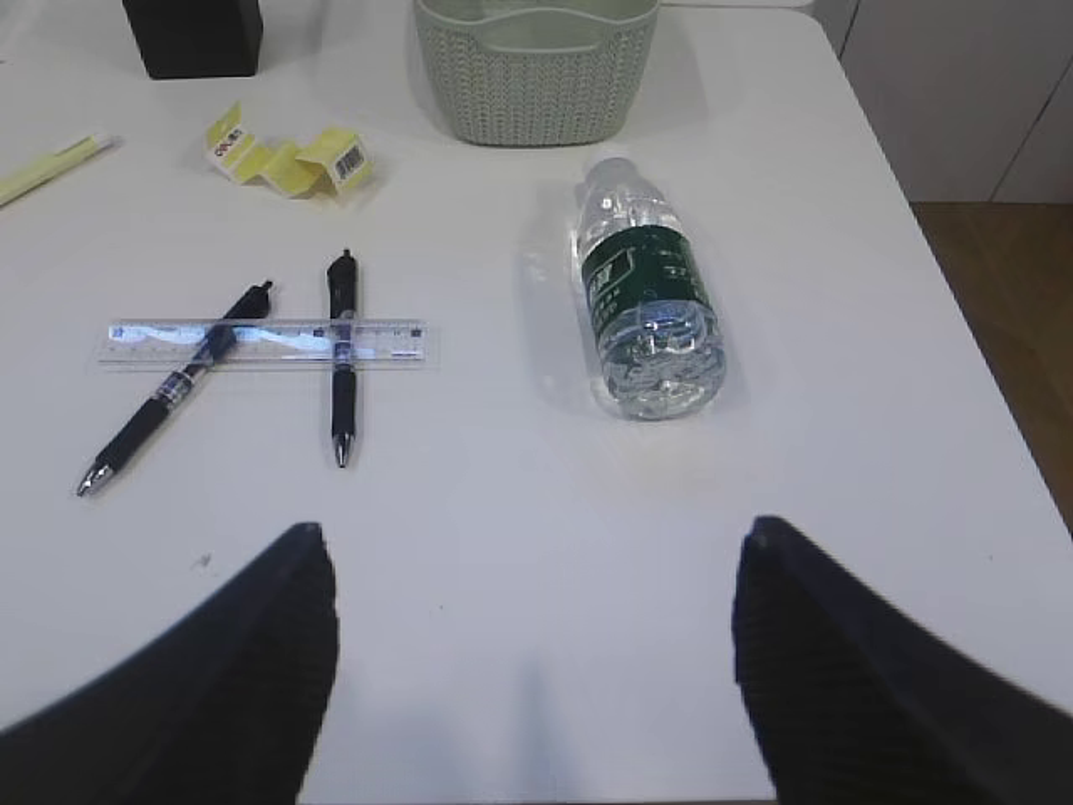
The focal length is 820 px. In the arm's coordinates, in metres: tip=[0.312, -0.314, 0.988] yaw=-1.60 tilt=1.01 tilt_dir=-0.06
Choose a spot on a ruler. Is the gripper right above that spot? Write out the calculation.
Ruler: pixel (260, 346)
Spot straight below the gripper: (497, 771)
Gap right in the image ~ -0.123 m
Gap up in the image ~ 0.204 m
Image right, in the arm's axes = (cos(yaw), sin(yaw)) = (cos(-1.60), sin(-1.60)) = (-0.029, -1.000)
Image up, in the arm's axes = (-sin(yaw), cos(yaw)) = (1.000, -0.029)
Move = gap right * image right + gap up * image up = -0.123 * (-0.029, -1.000) + 0.204 * (1.000, -0.029) = (0.208, 0.117) m
Target = tip + move = (0.312, -0.314) + (0.208, 0.117) = (0.520, -0.197) m
Distance to move = sqrt(0.208**2 + 0.117**2) = 0.239 m
Lined up (within 0.02 m)? 0.239 >= 0.02, so no
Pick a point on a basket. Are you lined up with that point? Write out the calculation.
Basket: pixel (537, 83)
Spot straight below the gripper: (497, 771)
Gap right in the image ~ 0.023 m
Gap up in the image ~ 0.379 m
Image right, in the arm's axes = (cos(yaw), sin(yaw)) = (cos(-1.60), sin(-1.60)) = (-0.029, -1.000)
Image up, in the arm's axes = (-sin(yaw), cos(yaw)) = (1.000, -0.029)
Move = gap right * image right + gap up * image up = 0.023 * (-0.029, -1.000) + 0.379 * (1.000, -0.029) = (0.378, -0.034) m
Target = tip + move = (0.312, -0.314) + (0.378, -0.034) = (0.690, -0.348) m
Distance to move = sqrt(0.378**2 + (-0.034)**2) = 0.380 m
Lined up (within 0.02 m)? 0.380 >= 0.02, so no
